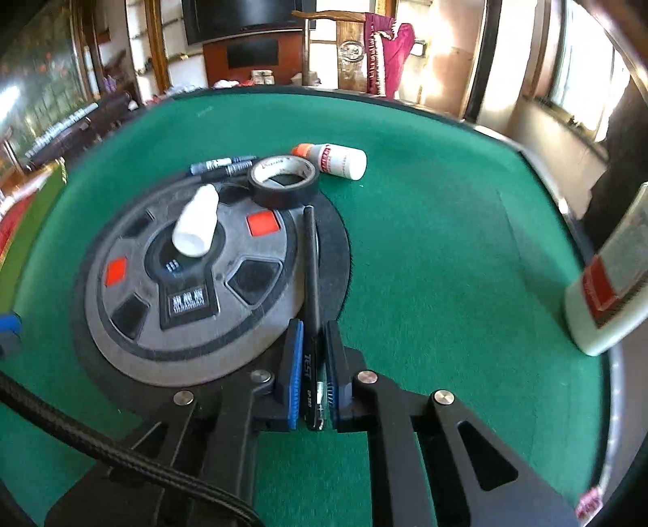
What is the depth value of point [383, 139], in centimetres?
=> about 26.5 centimetres
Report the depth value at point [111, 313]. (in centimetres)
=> about 12.6 centimetres
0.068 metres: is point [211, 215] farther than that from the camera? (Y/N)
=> Y
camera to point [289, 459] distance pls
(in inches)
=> about 3.4 inches
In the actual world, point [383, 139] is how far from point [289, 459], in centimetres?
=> about 31.3 centimetres
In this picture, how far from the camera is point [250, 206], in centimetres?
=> about 18.4 centimetres
